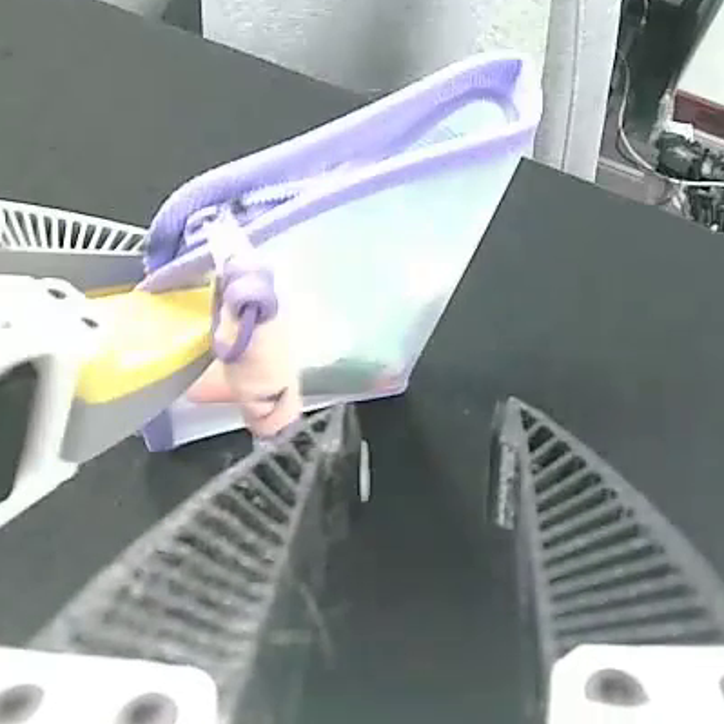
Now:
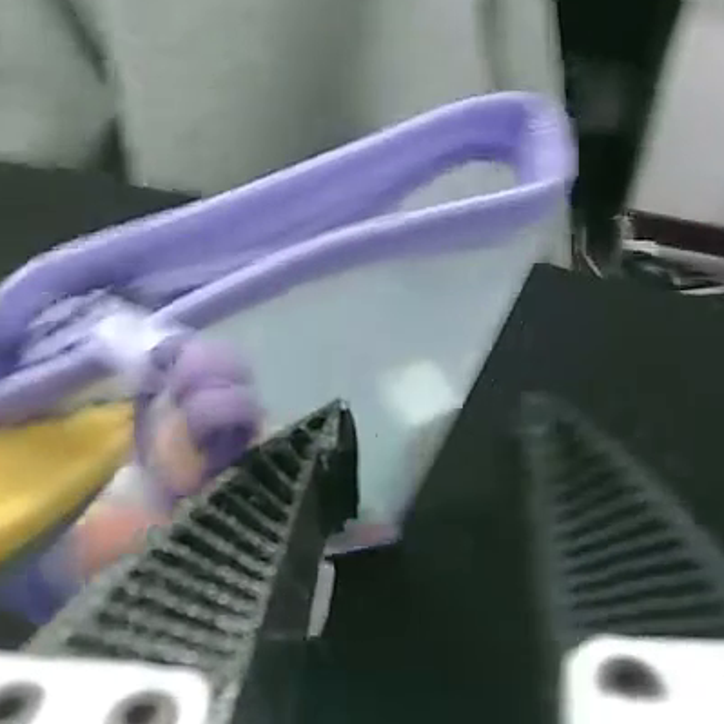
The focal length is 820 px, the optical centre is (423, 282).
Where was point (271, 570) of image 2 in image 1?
on the gripper
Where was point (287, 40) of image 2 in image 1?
out of view
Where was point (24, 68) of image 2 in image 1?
out of view
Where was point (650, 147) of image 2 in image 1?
[708, 27]
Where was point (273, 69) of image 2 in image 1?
out of view
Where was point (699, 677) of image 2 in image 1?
on the gripper
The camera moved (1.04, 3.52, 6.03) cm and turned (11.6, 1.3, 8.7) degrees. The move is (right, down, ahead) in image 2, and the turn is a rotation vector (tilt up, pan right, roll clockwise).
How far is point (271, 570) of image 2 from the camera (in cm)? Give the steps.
Match in image 1: it moves with the camera, so can't triangulate
Depth by eye ≈ 9.3 cm
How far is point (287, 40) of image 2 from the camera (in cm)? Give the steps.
Match in image 1: out of view, so can't triangulate
Depth by eye ≈ 58.9 cm
